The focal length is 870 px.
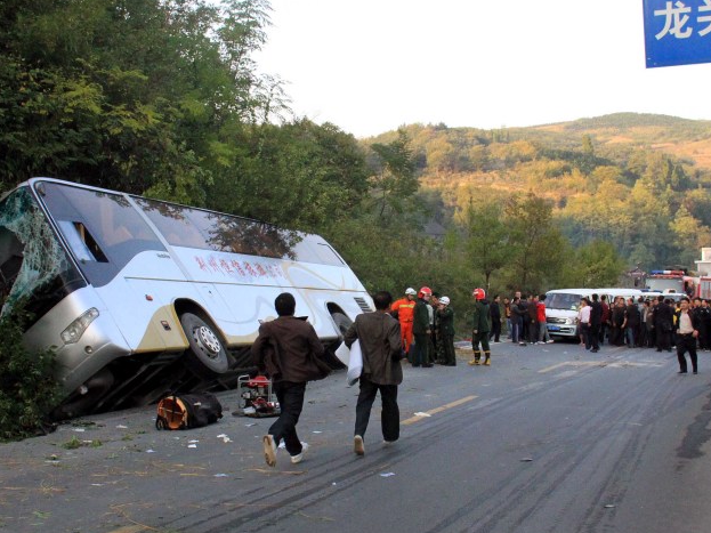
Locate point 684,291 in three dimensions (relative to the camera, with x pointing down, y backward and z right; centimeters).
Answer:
(123, -4317, 1570)

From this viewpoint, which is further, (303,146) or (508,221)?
(508,221)

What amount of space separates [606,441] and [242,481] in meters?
4.42

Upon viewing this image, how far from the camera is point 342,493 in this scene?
679 cm

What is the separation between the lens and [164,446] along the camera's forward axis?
8672mm

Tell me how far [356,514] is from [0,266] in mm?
6411

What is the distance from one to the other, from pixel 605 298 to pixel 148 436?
2491cm

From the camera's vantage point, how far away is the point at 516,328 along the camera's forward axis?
2972 centimetres

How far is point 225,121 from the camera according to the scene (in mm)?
24699

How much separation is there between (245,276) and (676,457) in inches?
311

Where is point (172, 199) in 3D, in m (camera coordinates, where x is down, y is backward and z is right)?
(-1.38, -17.65, -3.74)

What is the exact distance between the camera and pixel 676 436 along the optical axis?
10059mm

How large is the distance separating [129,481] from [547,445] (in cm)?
442

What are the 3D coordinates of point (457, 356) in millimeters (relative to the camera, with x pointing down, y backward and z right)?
(2314, -22504, 2584)

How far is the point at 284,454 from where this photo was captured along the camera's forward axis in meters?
8.35

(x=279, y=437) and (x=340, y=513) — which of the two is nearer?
(x=340, y=513)

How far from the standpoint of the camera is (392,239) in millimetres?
38006

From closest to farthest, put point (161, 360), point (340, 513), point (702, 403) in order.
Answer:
point (340, 513)
point (161, 360)
point (702, 403)

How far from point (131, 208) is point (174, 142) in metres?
8.02

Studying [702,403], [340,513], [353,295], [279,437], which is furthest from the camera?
[353,295]

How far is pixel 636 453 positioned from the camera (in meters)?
8.89

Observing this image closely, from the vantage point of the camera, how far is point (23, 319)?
987 cm

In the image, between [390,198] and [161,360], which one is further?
[390,198]
